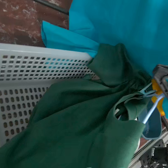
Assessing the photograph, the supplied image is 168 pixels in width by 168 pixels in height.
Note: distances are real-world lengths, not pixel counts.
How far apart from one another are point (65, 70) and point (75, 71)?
0.033 meters

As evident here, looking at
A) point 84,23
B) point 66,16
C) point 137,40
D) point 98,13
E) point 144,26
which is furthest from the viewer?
point 66,16

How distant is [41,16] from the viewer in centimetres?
45.1

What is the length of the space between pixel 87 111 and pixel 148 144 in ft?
1.356

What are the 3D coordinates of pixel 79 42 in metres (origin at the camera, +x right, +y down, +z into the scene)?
(-0.007, -0.106, 0.412)

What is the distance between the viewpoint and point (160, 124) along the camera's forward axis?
53.7cm

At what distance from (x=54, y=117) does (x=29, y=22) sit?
265 mm

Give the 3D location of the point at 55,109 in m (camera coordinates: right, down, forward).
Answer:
(-0.060, 0.054, 0.332)

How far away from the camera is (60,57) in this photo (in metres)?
0.328

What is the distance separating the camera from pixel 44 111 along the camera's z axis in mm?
323

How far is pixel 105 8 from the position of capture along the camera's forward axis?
38.9 centimetres

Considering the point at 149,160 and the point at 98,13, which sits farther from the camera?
the point at 149,160

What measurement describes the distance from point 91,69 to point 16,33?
0.199 m

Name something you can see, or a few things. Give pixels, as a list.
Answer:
- orange-yellow clothespin (160,105)

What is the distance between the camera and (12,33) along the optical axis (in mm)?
394

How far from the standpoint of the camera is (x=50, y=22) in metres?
0.463

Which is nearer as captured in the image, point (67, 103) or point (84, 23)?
point (67, 103)

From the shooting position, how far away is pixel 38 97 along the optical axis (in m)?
0.374
